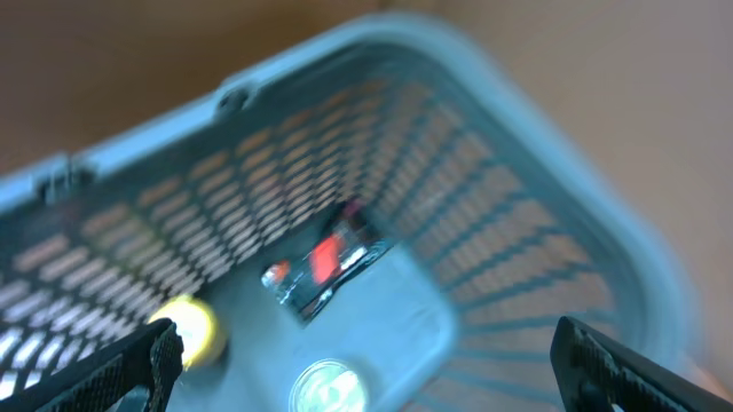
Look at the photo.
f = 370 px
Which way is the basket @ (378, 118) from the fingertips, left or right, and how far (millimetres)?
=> right: 10
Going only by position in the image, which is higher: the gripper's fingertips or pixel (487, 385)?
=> the gripper's fingertips
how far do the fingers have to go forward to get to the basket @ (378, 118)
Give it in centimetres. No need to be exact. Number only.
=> 27
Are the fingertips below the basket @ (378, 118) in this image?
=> yes
